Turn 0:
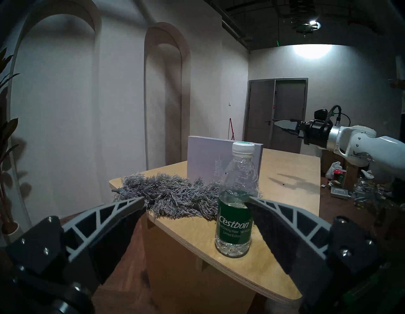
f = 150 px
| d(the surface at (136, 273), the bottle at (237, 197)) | 107.1cm |
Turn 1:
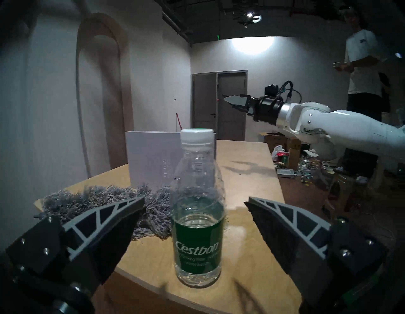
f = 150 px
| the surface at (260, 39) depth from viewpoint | 349.7cm |
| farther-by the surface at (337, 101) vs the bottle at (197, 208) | 310.4cm |
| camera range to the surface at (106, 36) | 165.7cm |
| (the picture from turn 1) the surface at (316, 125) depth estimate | 36.2cm |
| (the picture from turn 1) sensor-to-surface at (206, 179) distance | 14.5cm |
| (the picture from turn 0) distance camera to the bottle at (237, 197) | 21.5cm |
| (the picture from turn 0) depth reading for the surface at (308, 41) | 325.9cm |
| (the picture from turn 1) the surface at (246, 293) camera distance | 15.6cm |
